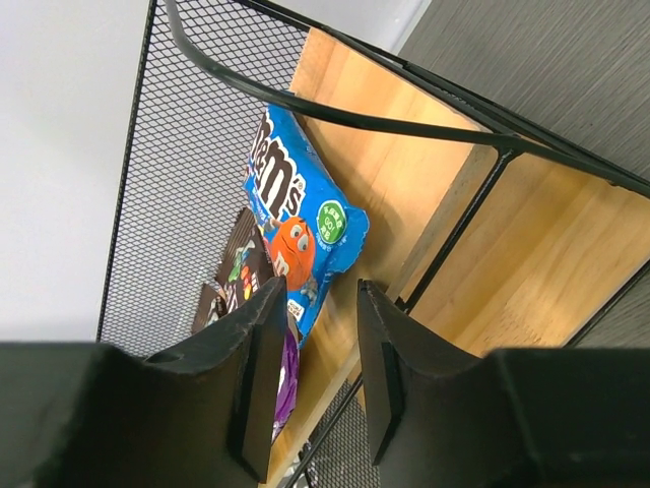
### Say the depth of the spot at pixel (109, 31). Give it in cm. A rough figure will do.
Approx. 36 cm.

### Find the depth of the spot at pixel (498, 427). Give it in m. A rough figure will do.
Approx. 0.04 m.

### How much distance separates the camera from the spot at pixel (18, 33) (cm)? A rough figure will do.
Approx. 34 cm.

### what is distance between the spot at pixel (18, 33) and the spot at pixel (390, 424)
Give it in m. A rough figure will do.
Approx. 0.44 m.

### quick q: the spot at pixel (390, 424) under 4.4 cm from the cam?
No.

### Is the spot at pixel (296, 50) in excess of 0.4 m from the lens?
No.

